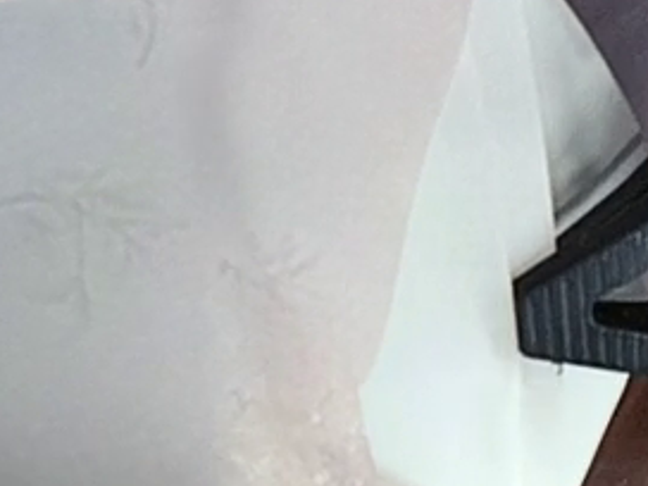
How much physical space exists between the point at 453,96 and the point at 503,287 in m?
0.038

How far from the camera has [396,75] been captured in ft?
0.471

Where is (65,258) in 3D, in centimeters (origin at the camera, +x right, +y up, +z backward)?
(-3.3, -0.2, -9.8)

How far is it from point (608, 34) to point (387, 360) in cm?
16.3

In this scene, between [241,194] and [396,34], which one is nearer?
[241,194]

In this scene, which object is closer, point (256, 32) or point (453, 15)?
point (256, 32)

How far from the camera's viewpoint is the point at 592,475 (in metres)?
0.218

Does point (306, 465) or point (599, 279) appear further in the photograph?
point (599, 279)

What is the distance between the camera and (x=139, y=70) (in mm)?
108

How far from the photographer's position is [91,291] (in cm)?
10.1

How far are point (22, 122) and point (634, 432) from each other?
21.7cm

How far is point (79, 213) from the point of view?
10.0 cm

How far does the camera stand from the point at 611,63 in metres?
0.247

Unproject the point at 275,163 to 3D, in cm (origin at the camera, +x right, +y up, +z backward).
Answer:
(-0.8, 1.2, -12.4)

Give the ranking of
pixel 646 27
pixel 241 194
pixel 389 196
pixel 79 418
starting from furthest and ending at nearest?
pixel 646 27
pixel 389 196
pixel 241 194
pixel 79 418

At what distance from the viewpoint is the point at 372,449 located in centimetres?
13.8

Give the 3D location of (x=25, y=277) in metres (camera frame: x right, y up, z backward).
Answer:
(-0.037, -0.004, -0.094)

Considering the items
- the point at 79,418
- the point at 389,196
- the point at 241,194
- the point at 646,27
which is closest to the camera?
the point at 79,418

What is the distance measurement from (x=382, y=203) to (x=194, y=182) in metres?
0.039

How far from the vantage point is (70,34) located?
101 millimetres

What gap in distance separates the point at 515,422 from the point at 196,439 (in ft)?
0.276

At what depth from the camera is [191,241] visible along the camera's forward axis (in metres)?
0.113
